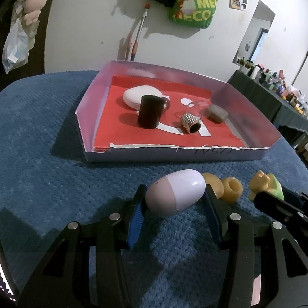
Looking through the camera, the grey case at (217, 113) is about 297 millimeters away.
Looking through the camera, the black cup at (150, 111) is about 203 millimeters away.
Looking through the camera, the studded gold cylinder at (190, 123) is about 234 millimeters away.
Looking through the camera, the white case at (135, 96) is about 244 millimeters away.
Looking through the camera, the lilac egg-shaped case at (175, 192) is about 92 millimeters away.
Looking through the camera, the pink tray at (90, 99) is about 151 millimeters away.
